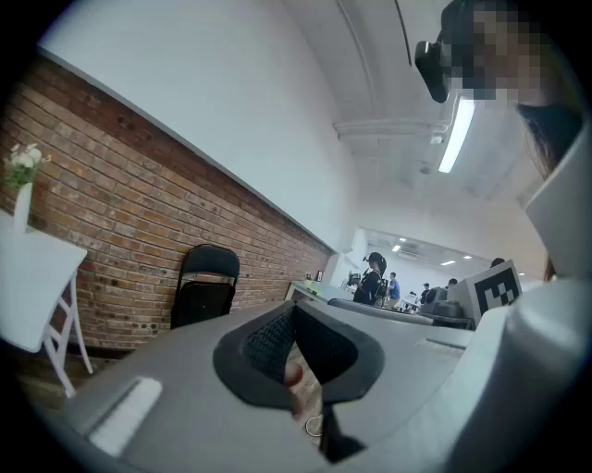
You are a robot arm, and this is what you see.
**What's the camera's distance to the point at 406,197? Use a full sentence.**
The depth of the point at 406,197 is 263.4 centimetres.

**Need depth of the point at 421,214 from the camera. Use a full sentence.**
The point at 421,214 lies at roughly 241.3 centimetres from the camera.

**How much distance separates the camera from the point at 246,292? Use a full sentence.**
Seen from the camera, the point at 246,292 lies at a depth of 121.4 centimetres.

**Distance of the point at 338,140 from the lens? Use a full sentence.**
Looking through the camera, the point at 338,140 is about 169.1 centimetres away.

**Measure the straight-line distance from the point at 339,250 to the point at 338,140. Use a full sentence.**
A straight line from the point at 339,250 to the point at 338,140 would be 203.5 centimetres long.

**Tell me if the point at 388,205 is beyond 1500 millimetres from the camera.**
Yes.

